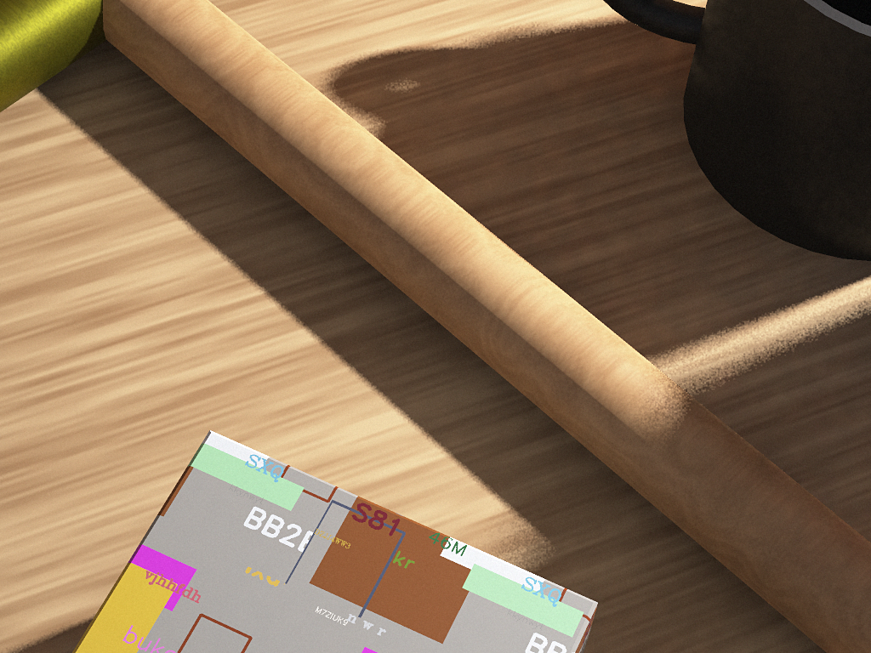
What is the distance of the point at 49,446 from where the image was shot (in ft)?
1.516

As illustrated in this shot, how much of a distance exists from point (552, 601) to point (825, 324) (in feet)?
0.477

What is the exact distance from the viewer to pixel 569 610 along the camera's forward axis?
1.242ft

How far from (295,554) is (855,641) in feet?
0.417

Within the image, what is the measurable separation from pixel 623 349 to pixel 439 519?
0.058 meters

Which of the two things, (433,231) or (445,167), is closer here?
(433,231)

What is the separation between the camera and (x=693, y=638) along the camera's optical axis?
0.444m

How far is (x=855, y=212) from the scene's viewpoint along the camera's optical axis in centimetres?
48.7

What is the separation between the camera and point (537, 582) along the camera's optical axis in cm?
38.1

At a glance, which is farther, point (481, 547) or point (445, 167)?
point (445, 167)

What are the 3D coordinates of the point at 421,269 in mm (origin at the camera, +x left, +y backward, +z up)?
(3, -470, 13)

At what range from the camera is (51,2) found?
0.502 meters

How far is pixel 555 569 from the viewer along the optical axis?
1.482 ft

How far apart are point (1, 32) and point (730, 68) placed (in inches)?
7.16

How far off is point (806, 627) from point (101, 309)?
0.606 ft

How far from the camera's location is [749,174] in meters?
0.496

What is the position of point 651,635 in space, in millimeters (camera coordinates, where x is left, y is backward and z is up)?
(-49, -444, -70)

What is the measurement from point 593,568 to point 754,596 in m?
0.037

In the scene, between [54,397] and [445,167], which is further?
[445,167]

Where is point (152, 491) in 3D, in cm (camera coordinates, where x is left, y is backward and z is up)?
(6.5, -45.7, -3.8)

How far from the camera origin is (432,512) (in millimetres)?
458
